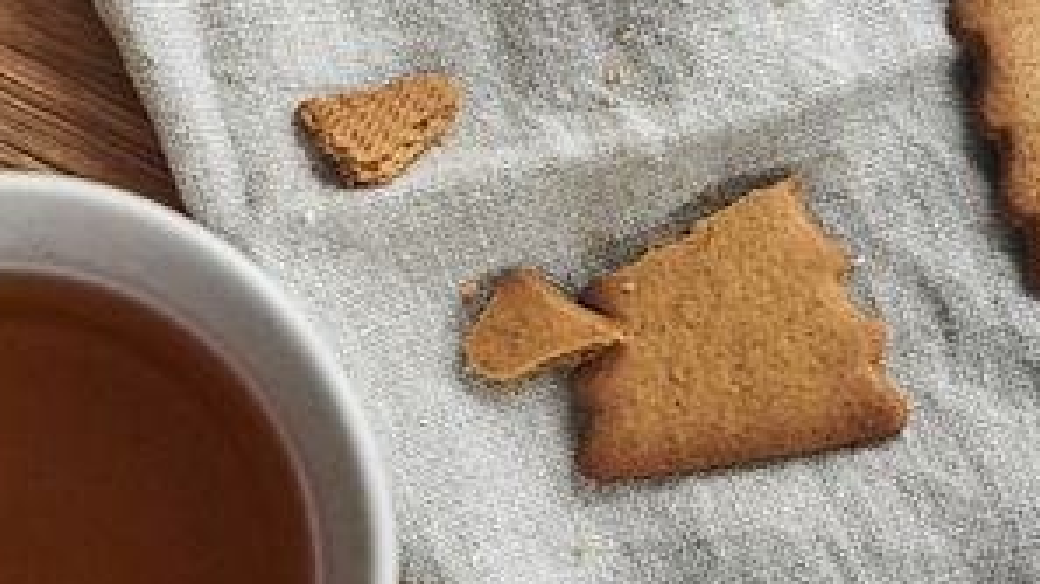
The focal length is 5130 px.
Looking through the camera, the broken cookie piece @ (733, 351) is about 679 millimetres away.
The camera is separated from the point at (439, 85) by 689 millimetres.
The broken cookie piece @ (733, 351) and the point at (537, 519) sit about 34 millimetres from each other.
